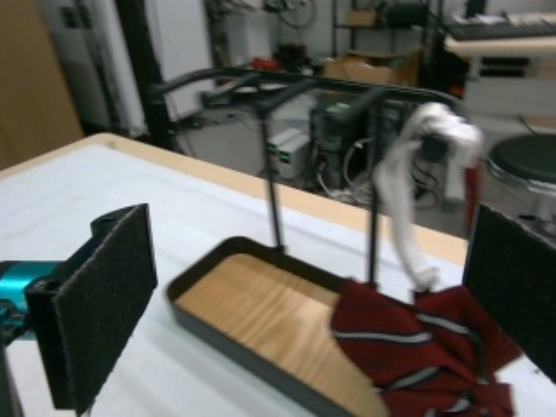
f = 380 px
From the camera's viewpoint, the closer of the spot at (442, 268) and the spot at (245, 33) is the spot at (442, 268).
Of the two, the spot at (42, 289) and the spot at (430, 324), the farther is the spot at (430, 324).
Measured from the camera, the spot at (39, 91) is 175.5 centimeters away.
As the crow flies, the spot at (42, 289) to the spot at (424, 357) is 18.1 centimeters.
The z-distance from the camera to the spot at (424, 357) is 18.9 centimeters.
